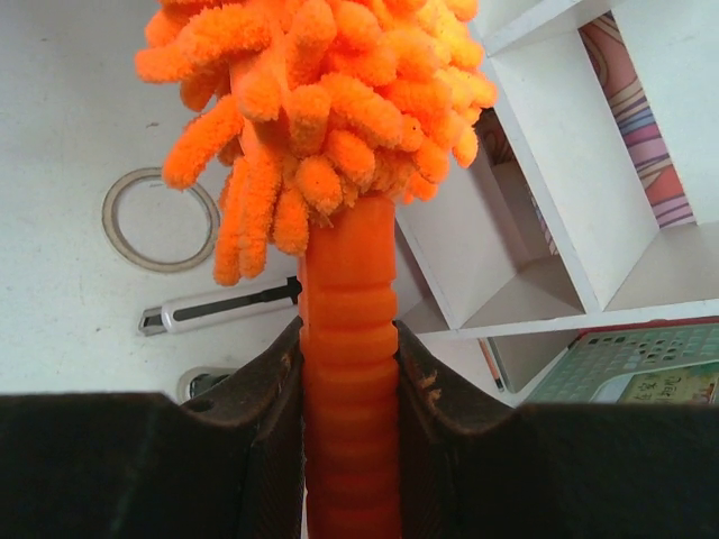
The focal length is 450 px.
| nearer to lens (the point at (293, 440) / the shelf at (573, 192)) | point at (293, 440) |
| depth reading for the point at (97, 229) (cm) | 35.1 |
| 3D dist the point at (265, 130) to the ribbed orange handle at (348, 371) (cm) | 5.6 |
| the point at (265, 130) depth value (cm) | 8.9 |
